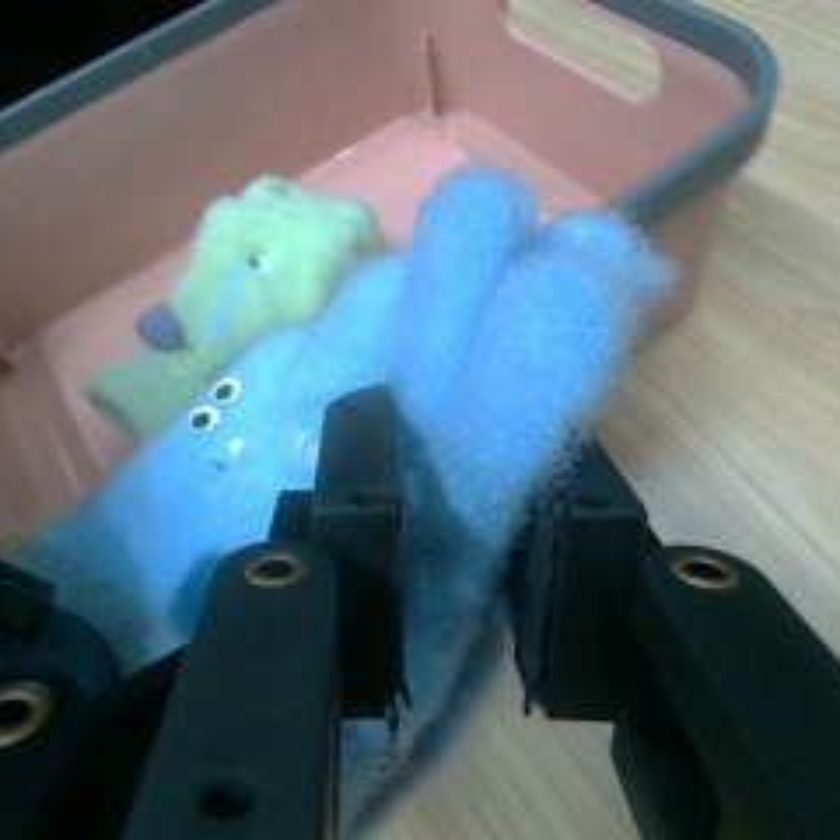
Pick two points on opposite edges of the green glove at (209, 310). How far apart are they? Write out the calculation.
Real size ≈ 11.6 cm
Edge pixels: (107, 407), (328, 198)
Size in the image = √((328 - 107)² + (407 - 198)²) = 304 px
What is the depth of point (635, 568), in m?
0.07
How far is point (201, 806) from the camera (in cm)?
4.7
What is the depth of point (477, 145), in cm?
34.5
